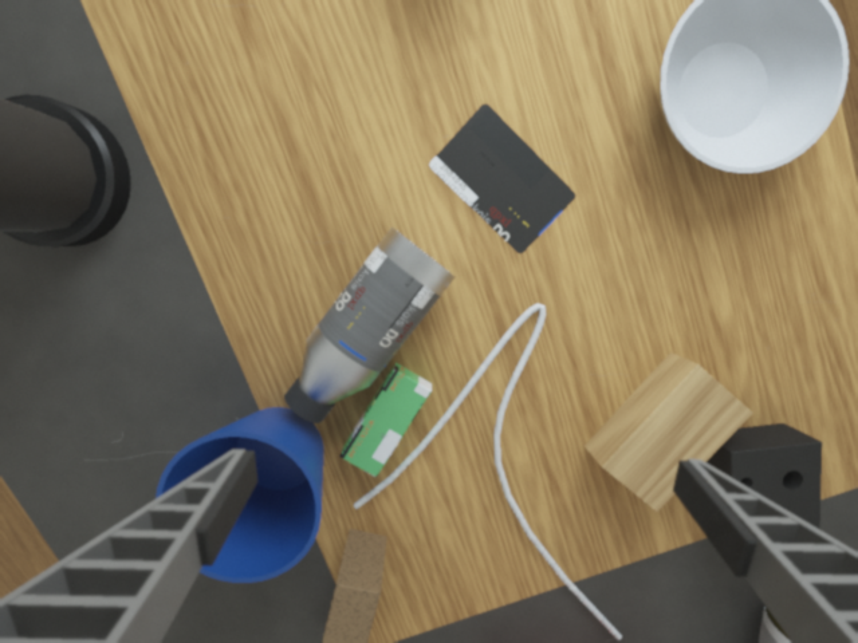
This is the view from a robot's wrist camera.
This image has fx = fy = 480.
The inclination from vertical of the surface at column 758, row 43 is 56°.
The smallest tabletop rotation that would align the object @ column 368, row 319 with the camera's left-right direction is 52°.
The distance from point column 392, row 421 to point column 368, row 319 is 8.1 centimetres.
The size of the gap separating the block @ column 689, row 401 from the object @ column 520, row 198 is 12.5 centimetres.
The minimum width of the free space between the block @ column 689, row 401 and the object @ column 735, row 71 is 11.8 centimetres.
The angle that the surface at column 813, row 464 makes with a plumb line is 90°.
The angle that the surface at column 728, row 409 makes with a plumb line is 90°.
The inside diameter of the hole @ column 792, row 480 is 1.4 centimetres.
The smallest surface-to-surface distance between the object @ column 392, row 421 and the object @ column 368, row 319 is 0.7 centimetres.
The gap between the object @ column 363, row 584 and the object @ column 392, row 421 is 5.3 centimetres.
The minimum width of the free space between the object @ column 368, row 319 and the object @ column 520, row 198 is 4.2 centimetres.
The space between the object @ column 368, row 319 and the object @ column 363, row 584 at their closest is 9.3 centimetres.
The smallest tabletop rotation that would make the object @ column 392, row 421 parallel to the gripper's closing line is 60°.
